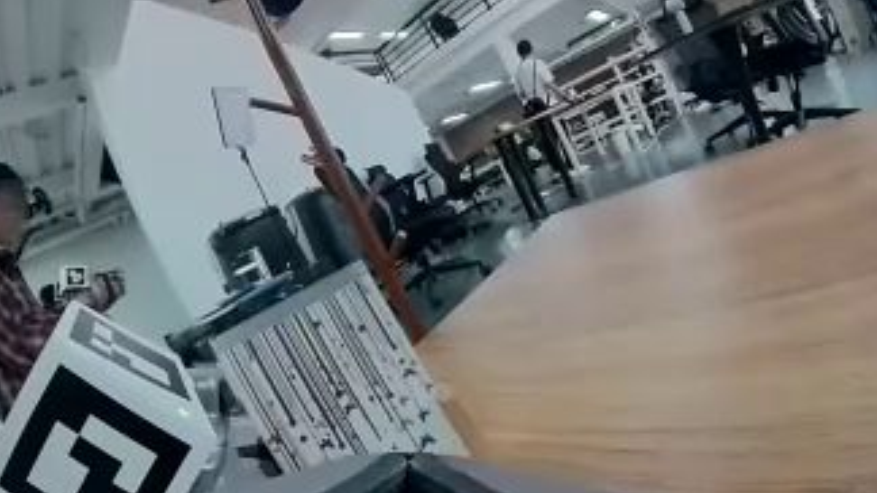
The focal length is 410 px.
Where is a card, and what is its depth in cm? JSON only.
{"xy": [334, 350], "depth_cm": 20.4}
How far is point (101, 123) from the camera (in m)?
2.21
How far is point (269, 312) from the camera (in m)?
0.20
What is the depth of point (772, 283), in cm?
23.5
